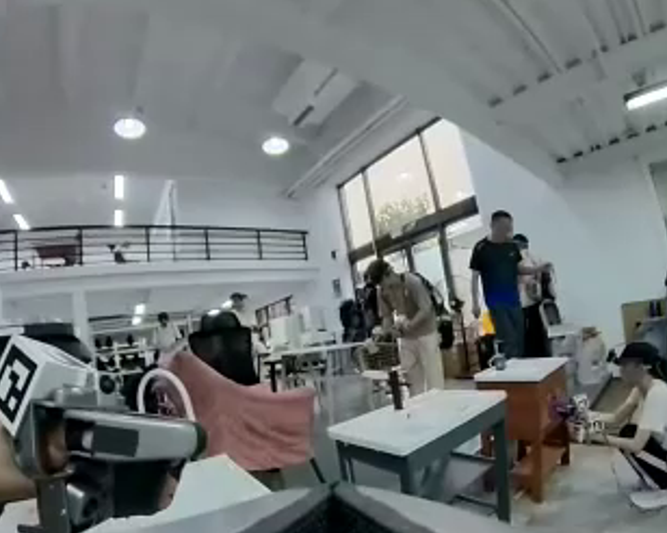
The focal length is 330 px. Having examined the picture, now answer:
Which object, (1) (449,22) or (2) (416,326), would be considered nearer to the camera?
(1) (449,22)

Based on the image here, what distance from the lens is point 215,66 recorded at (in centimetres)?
485.0

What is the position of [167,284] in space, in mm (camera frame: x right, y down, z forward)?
(-3144, 285, 5854)

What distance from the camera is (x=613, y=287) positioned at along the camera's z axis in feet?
10.626

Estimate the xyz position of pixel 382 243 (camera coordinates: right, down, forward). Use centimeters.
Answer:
(98.9, -47.3, 665.9)

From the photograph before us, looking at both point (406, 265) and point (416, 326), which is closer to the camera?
point (416, 326)

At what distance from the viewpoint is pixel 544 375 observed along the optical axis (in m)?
1.536

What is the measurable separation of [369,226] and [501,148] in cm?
413.1

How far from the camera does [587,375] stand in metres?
2.851

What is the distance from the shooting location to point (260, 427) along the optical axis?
1.353 m

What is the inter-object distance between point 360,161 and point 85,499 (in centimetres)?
736.1

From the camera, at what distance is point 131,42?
156.48 inches

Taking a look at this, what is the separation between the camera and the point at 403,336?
2.757 metres

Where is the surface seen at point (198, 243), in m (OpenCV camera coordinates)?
(-2.801, -0.518, 6.583)

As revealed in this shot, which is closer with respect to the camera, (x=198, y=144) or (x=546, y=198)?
(x=546, y=198)

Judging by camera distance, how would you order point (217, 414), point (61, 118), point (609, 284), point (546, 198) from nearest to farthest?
point (217, 414)
point (609, 284)
point (546, 198)
point (61, 118)

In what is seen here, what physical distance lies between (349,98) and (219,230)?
373.7 cm

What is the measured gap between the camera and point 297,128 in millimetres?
6792

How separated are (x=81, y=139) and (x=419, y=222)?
6.409m

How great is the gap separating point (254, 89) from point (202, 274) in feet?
11.658

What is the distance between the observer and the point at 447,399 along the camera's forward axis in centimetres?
135.0

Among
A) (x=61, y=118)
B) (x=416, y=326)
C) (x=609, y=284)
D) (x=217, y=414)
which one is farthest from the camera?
(x=61, y=118)

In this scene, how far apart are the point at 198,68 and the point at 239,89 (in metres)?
0.838
